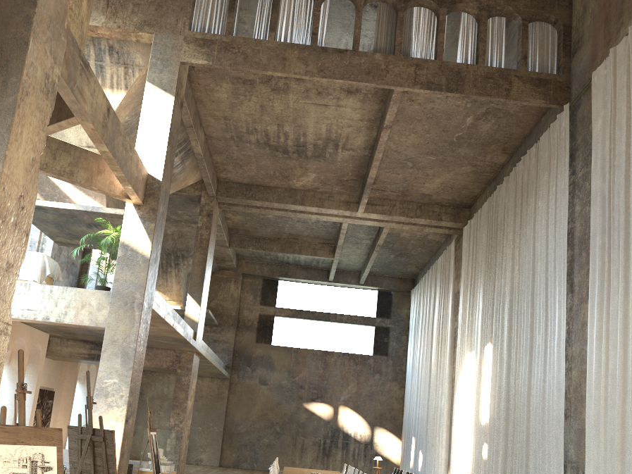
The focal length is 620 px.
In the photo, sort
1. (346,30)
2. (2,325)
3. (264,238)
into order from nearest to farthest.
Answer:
(2,325), (346,30), (264,238)

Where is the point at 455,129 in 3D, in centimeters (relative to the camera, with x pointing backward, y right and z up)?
(-1558, 341, 260)

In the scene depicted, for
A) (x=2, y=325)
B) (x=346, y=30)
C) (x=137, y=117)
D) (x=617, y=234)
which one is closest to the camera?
(x=2, y=325)

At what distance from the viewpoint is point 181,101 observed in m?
13.4

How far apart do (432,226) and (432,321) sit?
404 centimetres

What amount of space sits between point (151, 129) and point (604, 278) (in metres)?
8.78

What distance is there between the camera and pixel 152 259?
11918mm

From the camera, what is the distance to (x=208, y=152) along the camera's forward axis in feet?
59.5

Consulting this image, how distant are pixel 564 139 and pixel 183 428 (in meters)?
12.7

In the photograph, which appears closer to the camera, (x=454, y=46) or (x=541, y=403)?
(x=541, y=403)

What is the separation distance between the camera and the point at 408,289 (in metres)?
28.7

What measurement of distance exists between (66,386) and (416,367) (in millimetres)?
13189

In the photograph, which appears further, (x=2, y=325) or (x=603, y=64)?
(x=603, y=64)

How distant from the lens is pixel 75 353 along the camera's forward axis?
18246 millimetres

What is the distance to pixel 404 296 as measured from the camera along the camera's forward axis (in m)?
28.9

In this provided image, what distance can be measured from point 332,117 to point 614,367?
907cm

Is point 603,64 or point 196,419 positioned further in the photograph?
point 196,419

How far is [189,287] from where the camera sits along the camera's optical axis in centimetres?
1902

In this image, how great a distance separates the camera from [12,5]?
529 centimetres

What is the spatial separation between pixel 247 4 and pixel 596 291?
13.2 metres

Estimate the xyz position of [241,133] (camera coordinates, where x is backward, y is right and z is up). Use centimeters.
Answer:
(-1695, -198, 271)

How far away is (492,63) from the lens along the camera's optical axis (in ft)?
45.2

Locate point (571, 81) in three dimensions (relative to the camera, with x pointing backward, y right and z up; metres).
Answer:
(-13.22, 5.27, 3.17)
